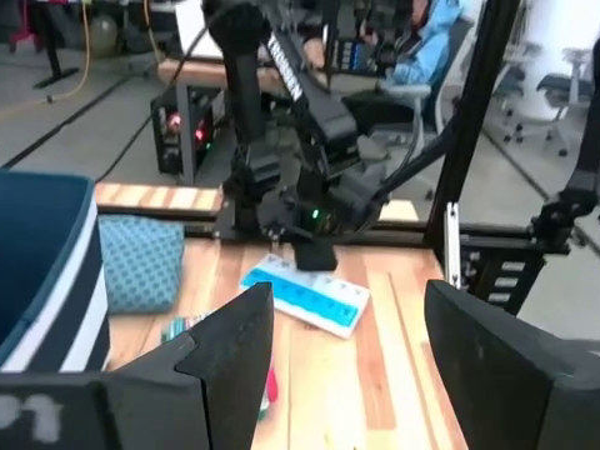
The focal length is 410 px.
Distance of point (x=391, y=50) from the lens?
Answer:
2.21 m
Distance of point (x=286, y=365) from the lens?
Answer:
0.55 m
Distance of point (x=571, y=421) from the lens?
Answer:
0.05 m
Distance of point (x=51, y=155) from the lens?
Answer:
2.97 m
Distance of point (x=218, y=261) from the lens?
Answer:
0.72 m
